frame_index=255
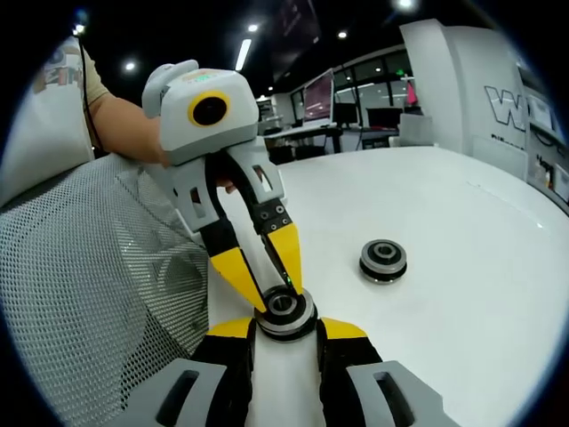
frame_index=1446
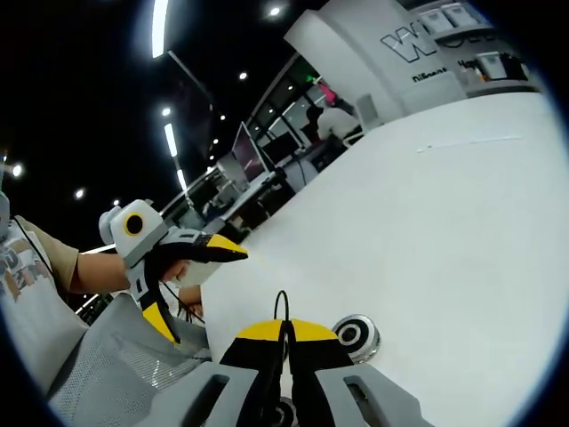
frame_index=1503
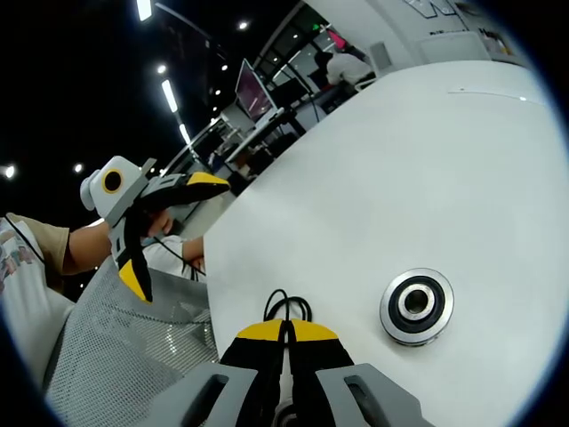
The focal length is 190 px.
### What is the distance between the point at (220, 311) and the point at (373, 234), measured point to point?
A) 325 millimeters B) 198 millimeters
B) 198 millimeters

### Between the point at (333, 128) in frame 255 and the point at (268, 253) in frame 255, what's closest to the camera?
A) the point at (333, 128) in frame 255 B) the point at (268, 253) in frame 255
B) the point at (268, 253) in frame 255

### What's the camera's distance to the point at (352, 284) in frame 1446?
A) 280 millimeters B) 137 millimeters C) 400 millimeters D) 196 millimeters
D) 196 millimeters

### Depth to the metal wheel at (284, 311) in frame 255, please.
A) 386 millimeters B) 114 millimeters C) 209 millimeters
B) 114 millimeters

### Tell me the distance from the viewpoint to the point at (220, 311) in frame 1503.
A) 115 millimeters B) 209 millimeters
B) 209 millimeters

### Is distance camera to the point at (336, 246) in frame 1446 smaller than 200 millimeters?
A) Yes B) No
B) No

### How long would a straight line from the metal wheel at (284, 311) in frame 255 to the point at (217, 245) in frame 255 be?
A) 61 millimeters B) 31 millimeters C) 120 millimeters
A) 61 millimeters

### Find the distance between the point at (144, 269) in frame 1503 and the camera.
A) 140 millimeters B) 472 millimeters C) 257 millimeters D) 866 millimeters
A) 140 millimeters

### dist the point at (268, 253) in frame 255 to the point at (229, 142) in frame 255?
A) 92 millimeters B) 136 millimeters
A) 92 millimeters

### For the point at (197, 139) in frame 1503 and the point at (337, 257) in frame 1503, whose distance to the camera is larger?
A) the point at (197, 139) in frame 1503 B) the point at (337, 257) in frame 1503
A) the point at (197, 139) in frame 1503

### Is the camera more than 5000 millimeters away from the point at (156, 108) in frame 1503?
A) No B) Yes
A) No

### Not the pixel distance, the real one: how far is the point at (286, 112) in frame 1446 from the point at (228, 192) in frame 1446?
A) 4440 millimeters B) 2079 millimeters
B) 2079 millimeters

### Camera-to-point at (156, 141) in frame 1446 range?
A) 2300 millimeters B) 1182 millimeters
A) 2300 millimeters

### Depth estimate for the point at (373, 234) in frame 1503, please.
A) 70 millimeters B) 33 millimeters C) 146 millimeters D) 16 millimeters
C) 146 millimeters

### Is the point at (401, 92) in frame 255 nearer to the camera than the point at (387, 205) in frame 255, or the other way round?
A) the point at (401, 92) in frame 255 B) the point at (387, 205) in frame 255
B) the point at (387, 205) in frame 255

